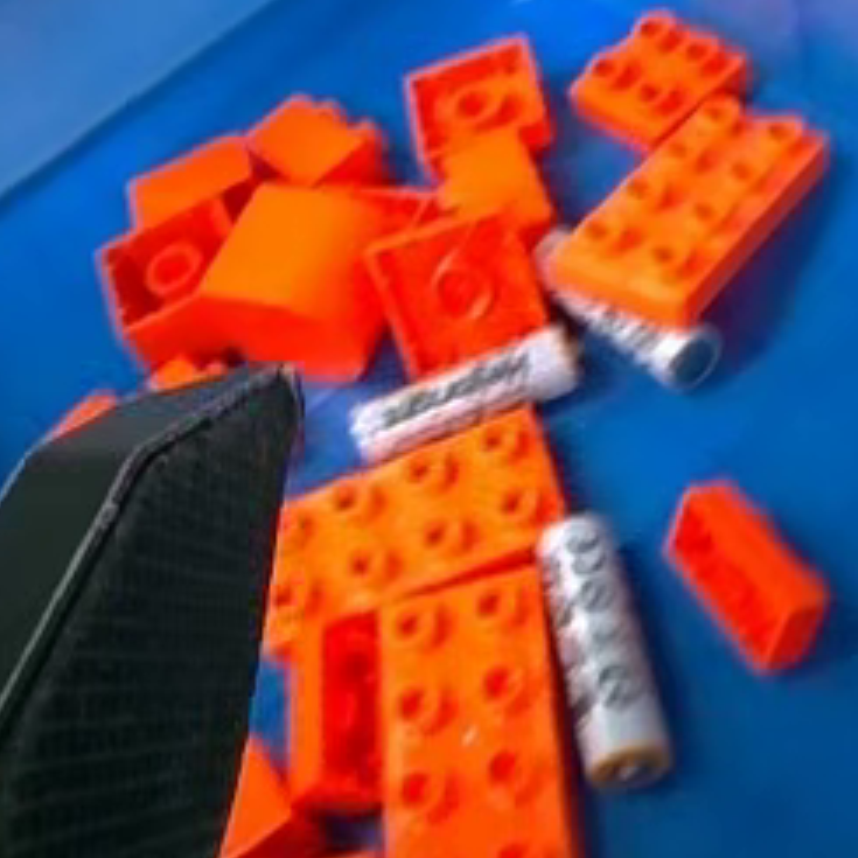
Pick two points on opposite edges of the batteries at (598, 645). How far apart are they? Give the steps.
Actual span ≈ 4.5 cm
Endpoints: (567, 520), (633, 782)
Span in the image = √((633 - 567)² + (782 - 520)²) = 270 px
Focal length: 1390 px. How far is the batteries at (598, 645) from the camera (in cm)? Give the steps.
Depth = focal length · actual span / span in the image = 1390 · 4.5 / 270 = 23.2 cm
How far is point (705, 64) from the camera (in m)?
0.311
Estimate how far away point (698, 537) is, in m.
0.241
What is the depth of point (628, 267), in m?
0.270
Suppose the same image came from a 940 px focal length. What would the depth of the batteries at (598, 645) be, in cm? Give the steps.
Depth = focal length · actual span / span in the image = 940 · 4.5 / 270 = 15.7 cm
